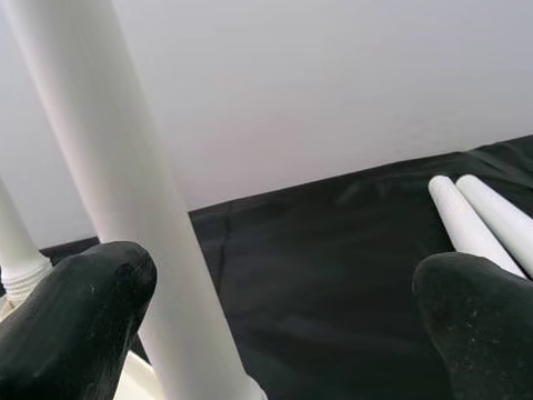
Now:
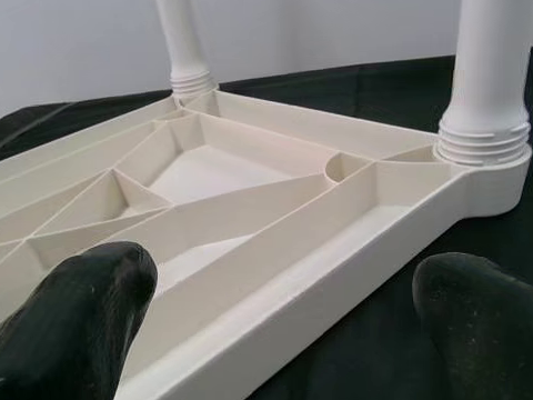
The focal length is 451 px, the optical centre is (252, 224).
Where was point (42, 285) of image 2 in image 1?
on the gripper
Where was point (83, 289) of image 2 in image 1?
on the gripper
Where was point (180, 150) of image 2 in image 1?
hidden
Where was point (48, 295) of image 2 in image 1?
on the gripper
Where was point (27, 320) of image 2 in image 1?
on the gripper
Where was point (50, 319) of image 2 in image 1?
on the gripper
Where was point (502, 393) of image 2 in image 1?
on the gripper
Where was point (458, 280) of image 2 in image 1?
on the gripper
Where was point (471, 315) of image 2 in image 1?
on the gripper
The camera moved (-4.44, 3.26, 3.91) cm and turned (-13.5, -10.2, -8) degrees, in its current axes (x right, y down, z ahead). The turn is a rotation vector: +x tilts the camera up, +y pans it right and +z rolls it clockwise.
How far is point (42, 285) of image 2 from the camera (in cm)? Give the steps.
In image 1: it moves with the camera, so can't triangulate
Estimated depth ≈ 7.3 cm
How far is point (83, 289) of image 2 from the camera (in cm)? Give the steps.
In image 1: it moves with the camera, so can't triangulate
Estimated depth ≈ 7.0 cm
